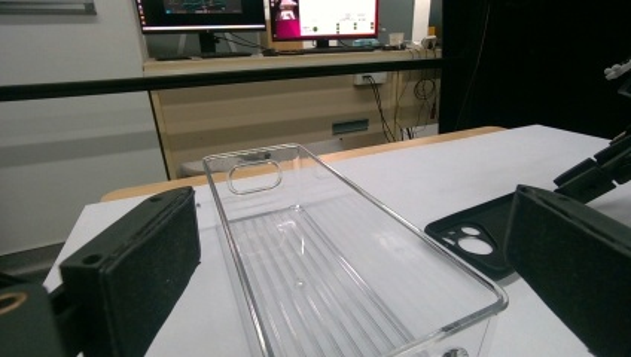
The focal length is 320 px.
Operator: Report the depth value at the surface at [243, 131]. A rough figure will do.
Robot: 1.5 metres
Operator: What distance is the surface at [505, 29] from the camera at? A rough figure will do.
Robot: 1.3 metres
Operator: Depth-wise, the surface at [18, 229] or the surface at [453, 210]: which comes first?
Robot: the surface at [453, 210]
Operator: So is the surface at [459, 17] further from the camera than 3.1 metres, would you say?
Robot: no
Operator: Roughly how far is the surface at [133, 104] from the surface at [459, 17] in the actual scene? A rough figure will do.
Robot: 1.4 metres
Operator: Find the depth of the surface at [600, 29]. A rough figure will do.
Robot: 1.1 metres
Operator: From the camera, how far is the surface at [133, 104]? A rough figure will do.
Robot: 1.2 metres
